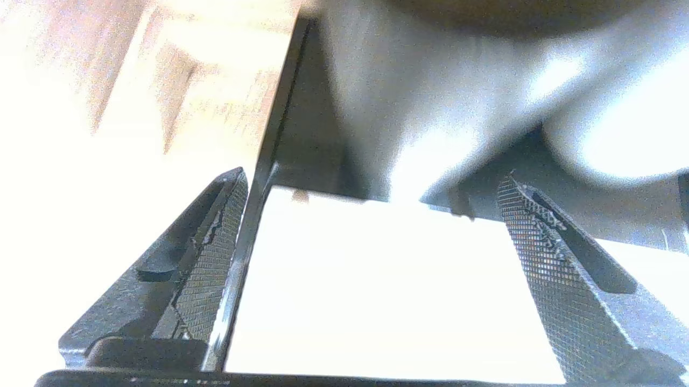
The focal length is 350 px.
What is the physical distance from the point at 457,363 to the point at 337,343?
0.174ft

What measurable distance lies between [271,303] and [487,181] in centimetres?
12.4

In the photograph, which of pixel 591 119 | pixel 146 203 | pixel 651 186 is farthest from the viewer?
pixel 146 203

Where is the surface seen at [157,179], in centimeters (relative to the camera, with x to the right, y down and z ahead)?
(-12.8, -1.2, 23.8)

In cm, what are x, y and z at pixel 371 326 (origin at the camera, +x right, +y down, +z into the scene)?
(1.2, 5.8, 15.7)

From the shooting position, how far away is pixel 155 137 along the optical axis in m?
0.239

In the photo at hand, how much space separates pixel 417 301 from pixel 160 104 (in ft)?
0.692

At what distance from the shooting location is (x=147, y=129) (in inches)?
9.18

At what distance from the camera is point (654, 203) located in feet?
0.566

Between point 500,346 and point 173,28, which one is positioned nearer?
point 500,346

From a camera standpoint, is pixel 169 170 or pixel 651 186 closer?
pixel 651 186

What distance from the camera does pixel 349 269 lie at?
16.5 cm

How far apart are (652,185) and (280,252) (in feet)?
0.626

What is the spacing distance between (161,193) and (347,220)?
142 millimetres

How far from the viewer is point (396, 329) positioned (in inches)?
6.14

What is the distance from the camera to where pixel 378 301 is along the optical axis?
0.525ft

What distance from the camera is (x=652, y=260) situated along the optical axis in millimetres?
164

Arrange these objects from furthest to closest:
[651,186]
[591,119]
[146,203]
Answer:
[146,203] → [651,186] → [591,119]

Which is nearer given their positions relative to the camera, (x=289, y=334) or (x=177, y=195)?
(x=289, y=334)

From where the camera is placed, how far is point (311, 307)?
0.160 metres

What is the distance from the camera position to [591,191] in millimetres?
176

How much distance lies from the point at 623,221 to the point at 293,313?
167 millimetres

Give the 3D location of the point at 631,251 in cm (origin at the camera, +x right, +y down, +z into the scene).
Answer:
(13.8, 2.7, 16.6)
